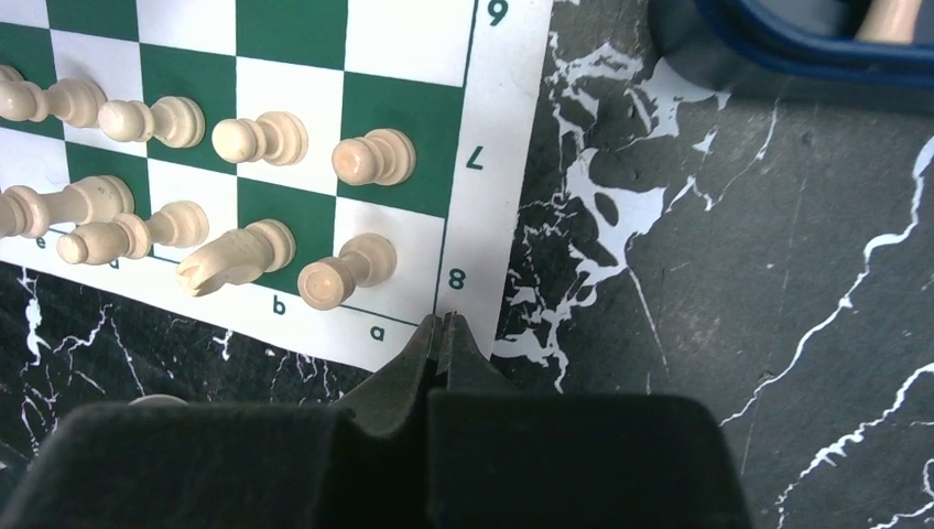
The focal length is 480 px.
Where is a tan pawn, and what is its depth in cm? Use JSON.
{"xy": [270, 138], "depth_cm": 13.8}
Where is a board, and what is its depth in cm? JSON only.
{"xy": [420, 66], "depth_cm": 13.1}
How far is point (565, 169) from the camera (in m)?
0.131
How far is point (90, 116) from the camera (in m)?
0.159
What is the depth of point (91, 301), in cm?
19.5
